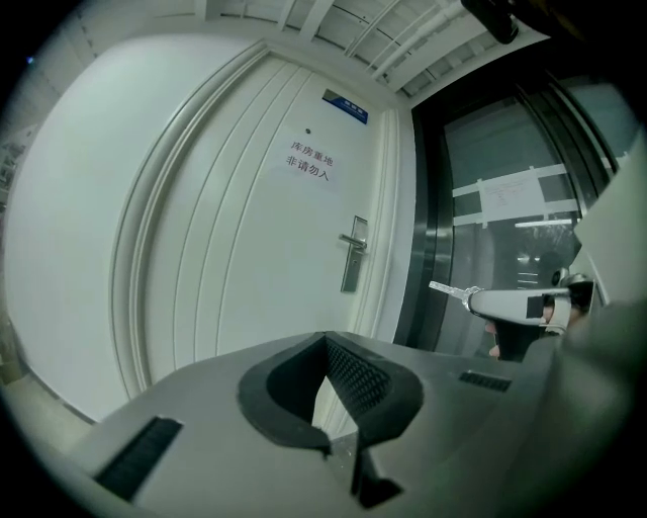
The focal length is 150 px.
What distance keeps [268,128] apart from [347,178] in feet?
1.313

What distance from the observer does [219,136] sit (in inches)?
16.49

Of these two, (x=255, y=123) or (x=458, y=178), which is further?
(x=458, y=178)

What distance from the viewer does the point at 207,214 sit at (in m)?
0.428

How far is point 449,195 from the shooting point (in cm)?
71.0

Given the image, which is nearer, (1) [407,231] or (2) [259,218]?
(2) [259,218]

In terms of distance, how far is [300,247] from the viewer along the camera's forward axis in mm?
561

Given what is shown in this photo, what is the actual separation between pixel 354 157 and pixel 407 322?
2.855 ft

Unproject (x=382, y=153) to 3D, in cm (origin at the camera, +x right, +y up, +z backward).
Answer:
(31.9, 57.2, -70.5)

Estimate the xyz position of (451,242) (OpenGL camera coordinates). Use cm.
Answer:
(68.0, 8.5, -67.5)

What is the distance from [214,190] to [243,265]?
0.279 metres

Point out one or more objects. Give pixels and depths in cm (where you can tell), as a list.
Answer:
- lock plate [352, 265]: 64.5 cm
- dark glass partition [506, 202]
- key [451, 292]

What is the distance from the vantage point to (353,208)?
0.654m

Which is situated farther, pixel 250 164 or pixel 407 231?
pixel 407 231

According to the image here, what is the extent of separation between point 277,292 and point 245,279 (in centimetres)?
12.1

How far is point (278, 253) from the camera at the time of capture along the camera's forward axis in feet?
1.732

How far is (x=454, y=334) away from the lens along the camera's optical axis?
0.578 m

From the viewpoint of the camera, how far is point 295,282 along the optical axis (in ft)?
1.814
